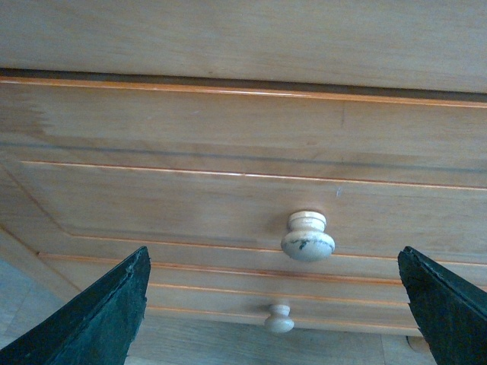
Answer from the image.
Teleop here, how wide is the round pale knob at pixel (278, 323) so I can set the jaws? about 21 mm
